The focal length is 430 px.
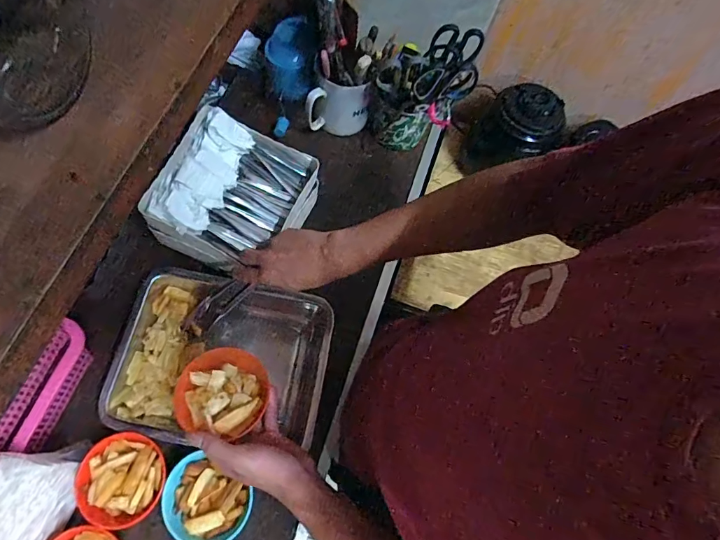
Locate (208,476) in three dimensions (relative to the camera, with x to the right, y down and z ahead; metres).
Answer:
(-0.200, 0.273, 0.550)

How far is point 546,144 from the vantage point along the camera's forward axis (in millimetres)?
769

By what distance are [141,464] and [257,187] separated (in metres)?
0.435

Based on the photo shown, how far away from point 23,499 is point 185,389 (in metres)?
0.212

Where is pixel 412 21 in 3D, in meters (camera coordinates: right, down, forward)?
(0.090, -0.442, 0.778)

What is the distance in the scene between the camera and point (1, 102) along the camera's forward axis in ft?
1.339

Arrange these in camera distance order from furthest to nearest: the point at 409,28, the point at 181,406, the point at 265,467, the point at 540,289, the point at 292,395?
the point at 409,28 → the point at 292,395 → the point at 181,406 → the point at 265,467 → the point at 540,289

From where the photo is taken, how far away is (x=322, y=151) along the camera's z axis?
0.869 meters

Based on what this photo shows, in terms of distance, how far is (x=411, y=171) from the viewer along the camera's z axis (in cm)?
87.5

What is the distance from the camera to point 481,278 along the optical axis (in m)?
0.804

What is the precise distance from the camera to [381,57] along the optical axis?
2.237 feet

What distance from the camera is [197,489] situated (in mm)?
544

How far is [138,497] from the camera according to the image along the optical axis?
1.740 ft

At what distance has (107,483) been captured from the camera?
52.5cm

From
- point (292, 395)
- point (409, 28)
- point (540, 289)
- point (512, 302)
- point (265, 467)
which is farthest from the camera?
point (409, 28)

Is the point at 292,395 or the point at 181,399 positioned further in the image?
the point at 292,395

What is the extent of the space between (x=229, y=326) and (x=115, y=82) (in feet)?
1.215

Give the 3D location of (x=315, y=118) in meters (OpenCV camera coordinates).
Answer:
(-0.085, -0.286, 0.807)

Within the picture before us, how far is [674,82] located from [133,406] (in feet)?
3.198

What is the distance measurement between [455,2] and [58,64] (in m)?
0.610

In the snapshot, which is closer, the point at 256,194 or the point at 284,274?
the point at 284,274

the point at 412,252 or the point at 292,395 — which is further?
the point at 292,395

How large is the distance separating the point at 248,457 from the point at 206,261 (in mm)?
333
